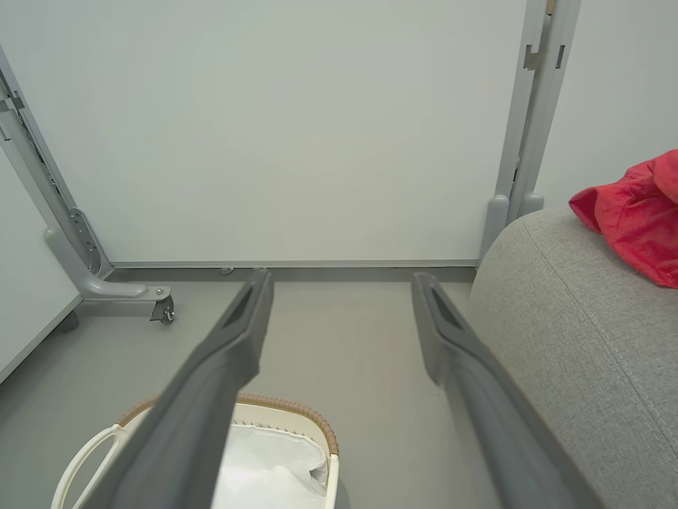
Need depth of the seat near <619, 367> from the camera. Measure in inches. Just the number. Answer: 10.1
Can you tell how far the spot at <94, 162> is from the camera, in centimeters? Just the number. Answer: 73.0
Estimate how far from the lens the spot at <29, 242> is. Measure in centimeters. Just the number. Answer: 64.8
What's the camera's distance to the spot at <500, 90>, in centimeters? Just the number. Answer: 60.2
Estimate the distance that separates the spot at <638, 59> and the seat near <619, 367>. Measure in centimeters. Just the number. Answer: 57.9
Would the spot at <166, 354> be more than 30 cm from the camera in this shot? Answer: yes
